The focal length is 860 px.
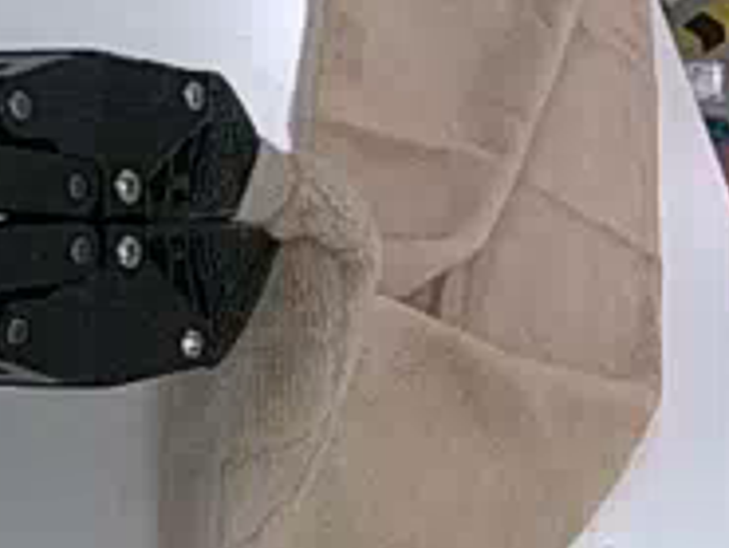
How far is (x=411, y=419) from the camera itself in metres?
0.402

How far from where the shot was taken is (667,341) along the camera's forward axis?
0.535m

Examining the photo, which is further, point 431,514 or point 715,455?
point 715,455

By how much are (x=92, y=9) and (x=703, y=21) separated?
233.4 cm

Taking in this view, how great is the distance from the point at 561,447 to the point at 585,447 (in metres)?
0.017

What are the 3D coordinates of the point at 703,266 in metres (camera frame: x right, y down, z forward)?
(0.246, -0.004, 0.592)

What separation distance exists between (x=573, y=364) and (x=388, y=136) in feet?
0.534

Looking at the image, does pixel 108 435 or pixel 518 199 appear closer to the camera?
pixel 108 435

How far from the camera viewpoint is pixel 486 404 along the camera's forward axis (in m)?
0.428

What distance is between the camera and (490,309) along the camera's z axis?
1.490ft

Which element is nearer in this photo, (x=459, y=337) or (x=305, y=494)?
(x=305, y=494)

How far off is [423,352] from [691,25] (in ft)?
7.600

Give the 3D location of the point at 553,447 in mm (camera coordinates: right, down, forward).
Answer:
(98, 90, 440)

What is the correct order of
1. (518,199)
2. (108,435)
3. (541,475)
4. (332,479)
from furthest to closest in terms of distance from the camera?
(518,199) > (541,475) > (332,479) > (108,435)

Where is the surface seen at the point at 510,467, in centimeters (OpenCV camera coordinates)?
(7.2, 9.5, 42.3)

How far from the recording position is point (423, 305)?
428 millimetres

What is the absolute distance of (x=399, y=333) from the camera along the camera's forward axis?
16.21 inches

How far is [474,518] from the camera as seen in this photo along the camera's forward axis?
0.401m

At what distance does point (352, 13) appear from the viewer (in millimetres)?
483

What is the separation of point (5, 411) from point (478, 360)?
207 millimetres

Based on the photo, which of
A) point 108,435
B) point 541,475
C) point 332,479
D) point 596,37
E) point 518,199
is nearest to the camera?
point 108,435

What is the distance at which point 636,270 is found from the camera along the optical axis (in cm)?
54.4

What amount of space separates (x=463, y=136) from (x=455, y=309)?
11.1 centimetres
